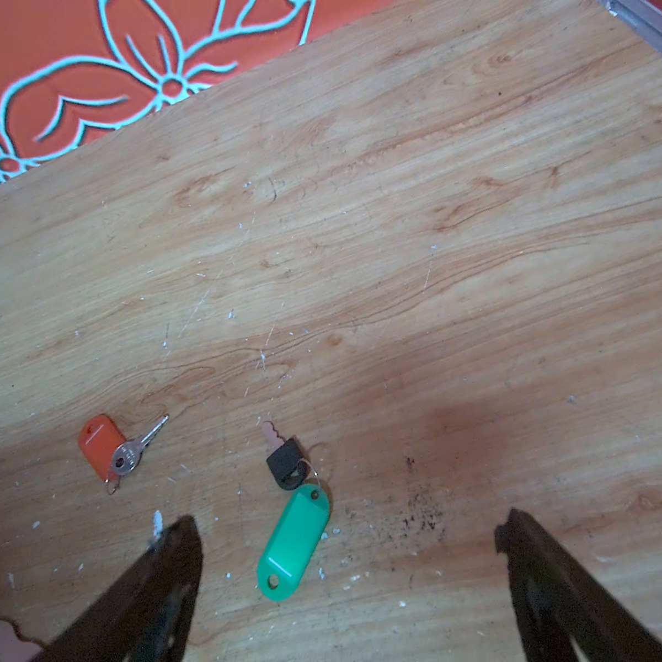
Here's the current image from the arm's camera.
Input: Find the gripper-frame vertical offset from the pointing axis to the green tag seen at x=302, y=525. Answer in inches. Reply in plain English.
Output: The gripper's vertical error to the green tag seen at x=302, y=525, expressed in its own frame, is 2.9in down.
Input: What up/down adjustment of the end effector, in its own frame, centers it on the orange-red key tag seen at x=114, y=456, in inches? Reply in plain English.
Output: For the arm to point straight at the orange-red key tag seen at x=114, y=456, its up/down shift in the gripper frame is 3.1in down.
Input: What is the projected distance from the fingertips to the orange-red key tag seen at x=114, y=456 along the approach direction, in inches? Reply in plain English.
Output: The orange-red key tag seen at x=114, y=456 lies ahead of the gripper tips, along the gripper axis, by 4.1in.
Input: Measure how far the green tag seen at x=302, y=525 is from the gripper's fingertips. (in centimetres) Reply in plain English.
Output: The distance from the fingertips to the green tag seen at x=302, y=525 is 9.6cm.
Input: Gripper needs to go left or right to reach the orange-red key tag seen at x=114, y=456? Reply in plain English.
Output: To reach the orange-red key tag seen at x=114, y=456, the hand has to go left.
